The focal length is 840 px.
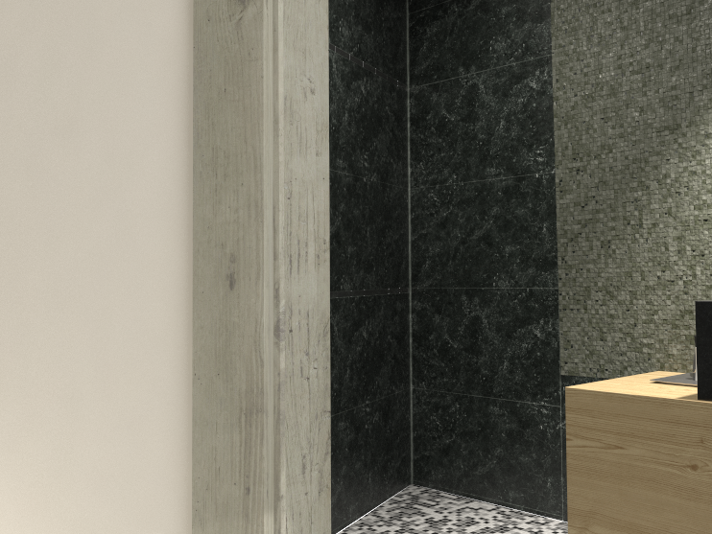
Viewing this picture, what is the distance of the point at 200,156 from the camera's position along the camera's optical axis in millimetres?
1373

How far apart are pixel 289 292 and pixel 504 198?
2950mm

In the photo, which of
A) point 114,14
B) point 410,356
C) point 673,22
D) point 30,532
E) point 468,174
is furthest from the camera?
point 410,356

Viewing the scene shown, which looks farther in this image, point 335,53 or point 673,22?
point 335,53

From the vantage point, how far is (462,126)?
433 cm

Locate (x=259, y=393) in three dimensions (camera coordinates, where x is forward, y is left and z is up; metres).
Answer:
(1.30, 0.14, -0.19)

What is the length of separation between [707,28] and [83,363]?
277 cm

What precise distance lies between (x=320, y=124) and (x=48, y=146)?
1.76ft

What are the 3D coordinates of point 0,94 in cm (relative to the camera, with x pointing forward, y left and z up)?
(169, 67, 33)

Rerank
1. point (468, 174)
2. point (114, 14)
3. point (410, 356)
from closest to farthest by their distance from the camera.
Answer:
1. point (114, 14)
2. point (468, 174)
3. point (410, 356)

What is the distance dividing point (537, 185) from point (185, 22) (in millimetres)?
2767

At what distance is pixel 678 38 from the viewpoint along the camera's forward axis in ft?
10.9

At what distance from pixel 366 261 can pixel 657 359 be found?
147cm

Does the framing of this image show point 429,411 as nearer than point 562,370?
No

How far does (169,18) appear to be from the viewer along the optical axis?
1.44 m

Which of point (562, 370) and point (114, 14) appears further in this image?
point (562, 370)

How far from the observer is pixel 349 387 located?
396 cm

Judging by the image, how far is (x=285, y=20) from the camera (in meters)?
1.30

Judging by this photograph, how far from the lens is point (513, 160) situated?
160 inches

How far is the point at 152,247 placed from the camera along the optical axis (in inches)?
57.2

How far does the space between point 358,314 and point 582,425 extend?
4.58 feet

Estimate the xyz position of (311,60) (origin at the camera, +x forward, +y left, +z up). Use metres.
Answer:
(1.35, 0.07, 0.33)

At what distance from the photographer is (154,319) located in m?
1.45
